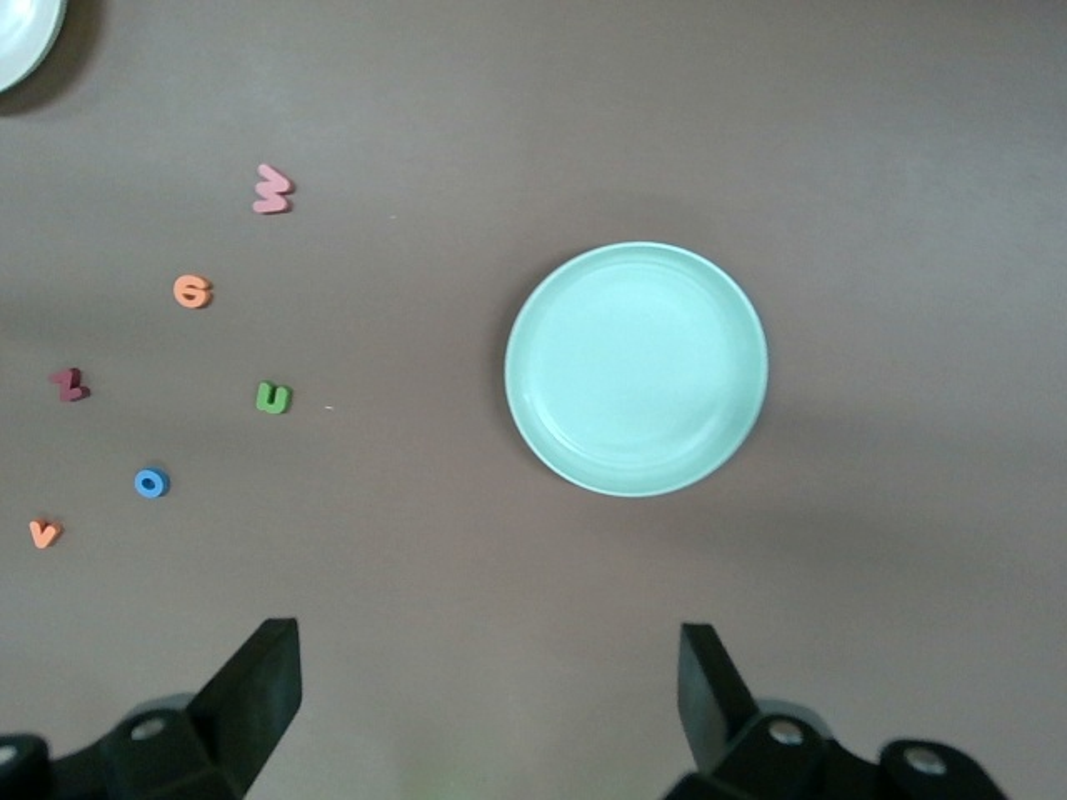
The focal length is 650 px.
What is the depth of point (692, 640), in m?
0.14
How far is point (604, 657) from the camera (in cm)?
58.0
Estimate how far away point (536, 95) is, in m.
0.47
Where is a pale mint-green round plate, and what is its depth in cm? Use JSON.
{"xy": [636, 365], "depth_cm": 51.1}
